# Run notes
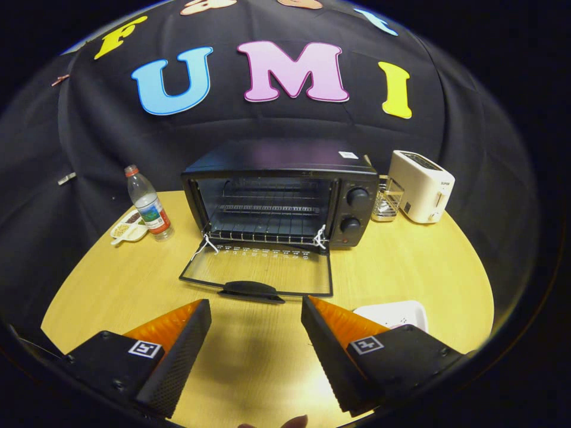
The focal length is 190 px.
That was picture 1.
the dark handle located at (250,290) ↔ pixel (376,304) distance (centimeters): 22.0
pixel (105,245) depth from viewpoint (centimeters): 39.1
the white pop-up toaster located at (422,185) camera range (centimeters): 40.0
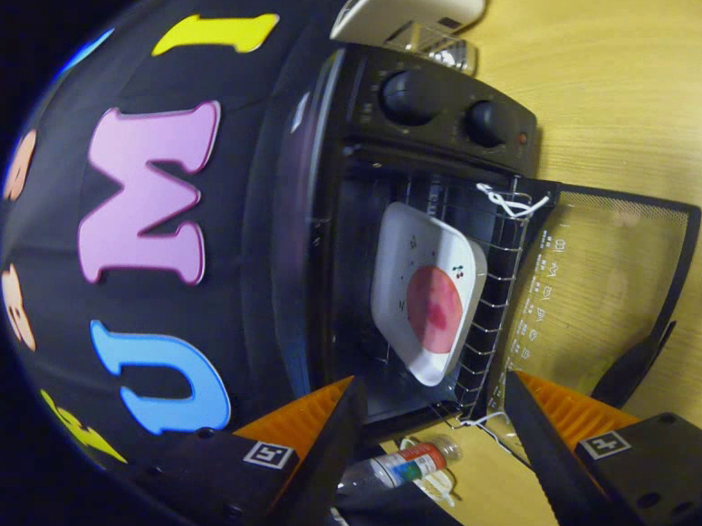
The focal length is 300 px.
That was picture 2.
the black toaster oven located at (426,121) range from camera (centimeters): 14.2
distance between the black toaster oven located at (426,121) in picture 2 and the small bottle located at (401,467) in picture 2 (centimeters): 39.6
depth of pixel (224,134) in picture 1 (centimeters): 59.3
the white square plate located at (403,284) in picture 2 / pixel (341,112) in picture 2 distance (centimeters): 17.8
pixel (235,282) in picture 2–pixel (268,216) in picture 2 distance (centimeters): 14.8
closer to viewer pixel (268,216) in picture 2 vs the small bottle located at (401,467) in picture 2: small bottle located at (401,467) in picture 2
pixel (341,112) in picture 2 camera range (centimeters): 12.9
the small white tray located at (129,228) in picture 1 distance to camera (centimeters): 43.9
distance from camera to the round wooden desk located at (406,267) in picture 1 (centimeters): 33.8
